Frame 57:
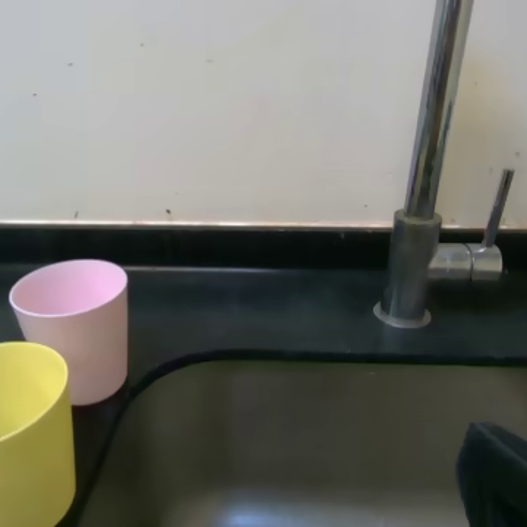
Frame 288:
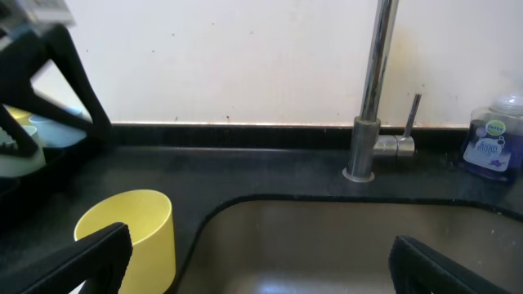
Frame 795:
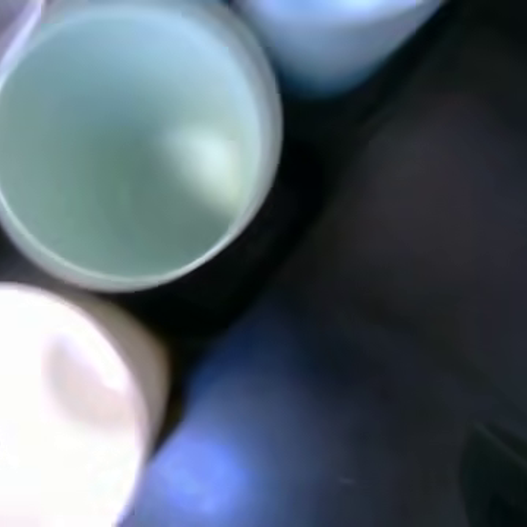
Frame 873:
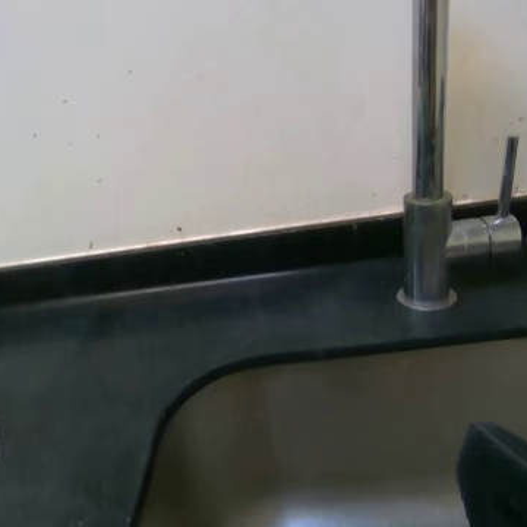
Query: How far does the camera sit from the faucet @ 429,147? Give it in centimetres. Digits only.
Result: 36
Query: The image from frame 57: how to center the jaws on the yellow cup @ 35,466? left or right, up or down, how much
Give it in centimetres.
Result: left 9, then down 11
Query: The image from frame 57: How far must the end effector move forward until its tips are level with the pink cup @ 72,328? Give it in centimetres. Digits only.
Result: 17
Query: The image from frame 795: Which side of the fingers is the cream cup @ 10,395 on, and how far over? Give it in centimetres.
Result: left 8
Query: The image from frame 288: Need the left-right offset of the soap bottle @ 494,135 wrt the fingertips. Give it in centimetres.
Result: right 33
